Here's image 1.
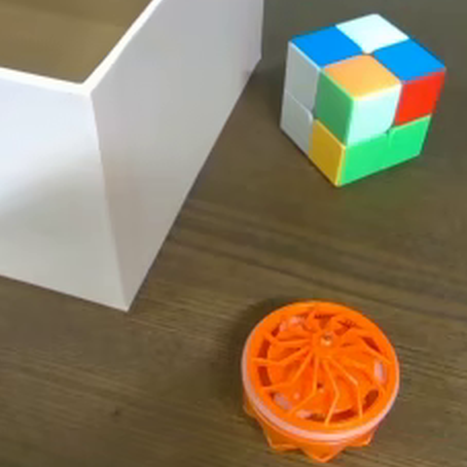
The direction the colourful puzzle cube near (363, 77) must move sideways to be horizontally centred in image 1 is left.
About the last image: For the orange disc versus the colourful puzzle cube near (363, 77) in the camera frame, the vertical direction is down.
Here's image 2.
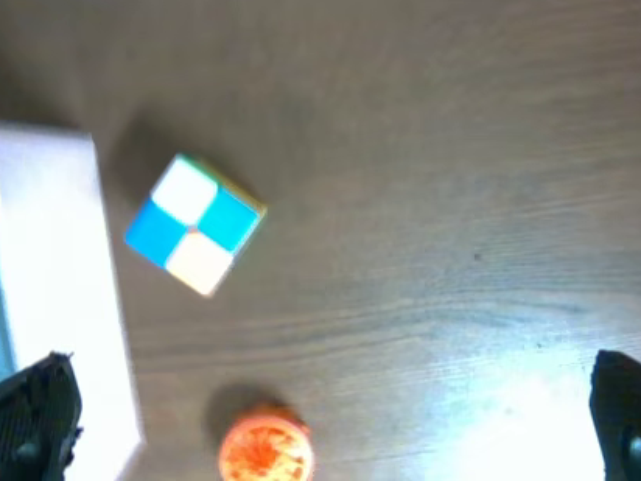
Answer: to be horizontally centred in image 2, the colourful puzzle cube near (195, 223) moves right.
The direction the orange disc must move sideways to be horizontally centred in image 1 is left.
